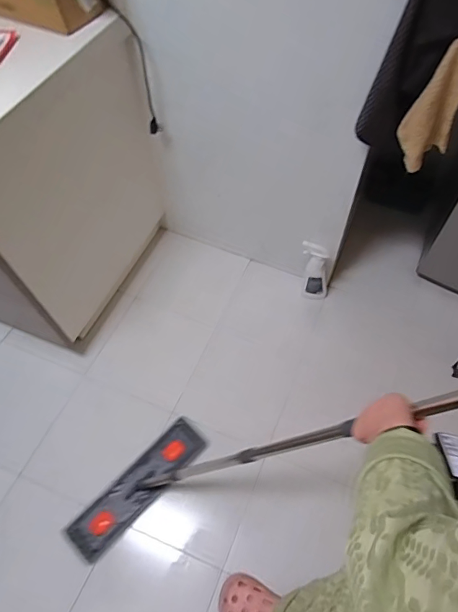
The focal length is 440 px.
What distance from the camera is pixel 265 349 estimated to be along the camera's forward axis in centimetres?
149.5

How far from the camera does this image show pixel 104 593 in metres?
1.219

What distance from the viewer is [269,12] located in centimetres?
86.6

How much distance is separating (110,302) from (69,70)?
0.738m

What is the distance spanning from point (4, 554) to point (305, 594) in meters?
0.754

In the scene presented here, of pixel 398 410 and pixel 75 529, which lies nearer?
pixel 398 410

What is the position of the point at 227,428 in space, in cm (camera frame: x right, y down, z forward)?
(1.4, 35.6, 133.5)

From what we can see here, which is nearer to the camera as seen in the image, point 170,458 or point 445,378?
point 170,458

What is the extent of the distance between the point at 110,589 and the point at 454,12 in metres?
1.503

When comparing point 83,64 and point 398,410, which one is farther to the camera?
point 83,64

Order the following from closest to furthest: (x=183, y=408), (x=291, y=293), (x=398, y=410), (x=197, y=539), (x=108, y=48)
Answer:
(x=398, y=410) → (x=108, y=48) → (x=197, y=539) → (x=183, y=408) → (x=291, y=293)

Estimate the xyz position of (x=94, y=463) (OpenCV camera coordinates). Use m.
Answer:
(-0.361, 0.435, 1.317)

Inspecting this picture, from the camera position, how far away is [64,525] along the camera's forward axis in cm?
122.6

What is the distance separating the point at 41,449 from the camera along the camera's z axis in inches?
51.84

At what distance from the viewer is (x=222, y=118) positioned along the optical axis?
1.151 metres

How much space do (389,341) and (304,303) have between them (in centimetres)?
32.7

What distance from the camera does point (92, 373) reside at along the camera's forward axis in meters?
1.443

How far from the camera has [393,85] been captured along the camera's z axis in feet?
2.681

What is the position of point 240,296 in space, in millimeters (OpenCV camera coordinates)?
(63, -46, 1564)

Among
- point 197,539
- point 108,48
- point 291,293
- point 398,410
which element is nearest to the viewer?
point 398,410

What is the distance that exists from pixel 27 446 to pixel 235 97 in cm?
115.2

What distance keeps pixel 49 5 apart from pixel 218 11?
0.333 m

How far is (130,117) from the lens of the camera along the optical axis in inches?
45.98
